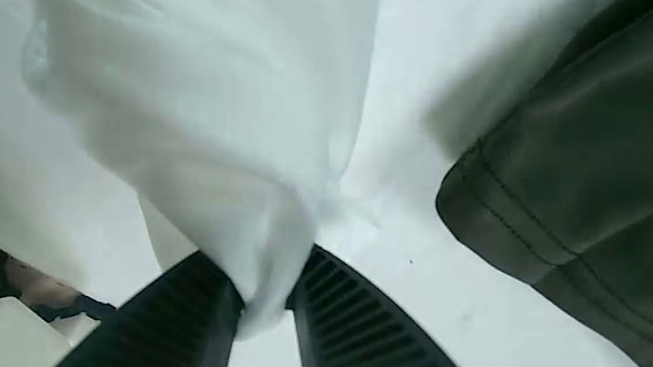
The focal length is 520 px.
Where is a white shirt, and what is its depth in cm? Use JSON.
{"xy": [205, 110], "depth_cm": 12.8}
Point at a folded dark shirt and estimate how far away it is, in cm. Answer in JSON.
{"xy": [561, 202], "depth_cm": 13.3}
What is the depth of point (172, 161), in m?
0.13
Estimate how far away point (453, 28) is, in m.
0.14
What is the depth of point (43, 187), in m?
0.19
